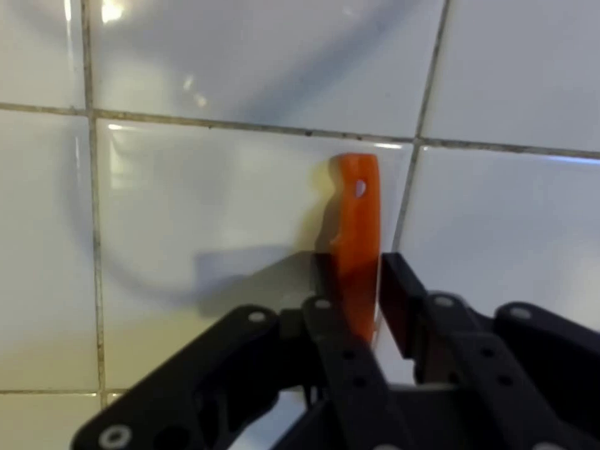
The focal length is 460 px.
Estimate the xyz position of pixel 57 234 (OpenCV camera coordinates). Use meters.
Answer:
(-0.084, 0.003, 0.154)

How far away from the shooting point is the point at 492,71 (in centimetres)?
16.1

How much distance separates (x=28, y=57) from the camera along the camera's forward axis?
0.437 feet

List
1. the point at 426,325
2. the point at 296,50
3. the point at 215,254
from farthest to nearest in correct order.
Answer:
the point at 215,254, the point at 296,50, the point at 426,325

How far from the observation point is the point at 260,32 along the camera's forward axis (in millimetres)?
142

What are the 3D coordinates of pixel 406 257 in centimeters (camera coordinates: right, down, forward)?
(4.2, 1.3, 18.2)

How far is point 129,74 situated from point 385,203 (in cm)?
9.8

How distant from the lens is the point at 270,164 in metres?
0.158

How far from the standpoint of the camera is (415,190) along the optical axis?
0.172 m

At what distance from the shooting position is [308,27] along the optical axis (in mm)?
145

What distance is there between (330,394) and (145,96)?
0.352ft

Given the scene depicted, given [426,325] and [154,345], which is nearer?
[426,325]

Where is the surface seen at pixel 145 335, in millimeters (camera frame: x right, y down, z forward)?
(-60, 43, 174)

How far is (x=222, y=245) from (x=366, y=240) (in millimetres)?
52

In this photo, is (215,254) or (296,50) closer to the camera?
(296,50)

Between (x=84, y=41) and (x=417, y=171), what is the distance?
118mm

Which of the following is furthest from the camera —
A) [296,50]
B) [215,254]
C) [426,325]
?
[215,254]

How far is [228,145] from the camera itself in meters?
0.153

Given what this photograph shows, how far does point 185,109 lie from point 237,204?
3.7 cm

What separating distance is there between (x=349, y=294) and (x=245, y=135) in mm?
67

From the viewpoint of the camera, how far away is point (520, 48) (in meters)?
0.160

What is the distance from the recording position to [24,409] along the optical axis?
0.178 m

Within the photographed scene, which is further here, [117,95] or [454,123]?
[454,123]
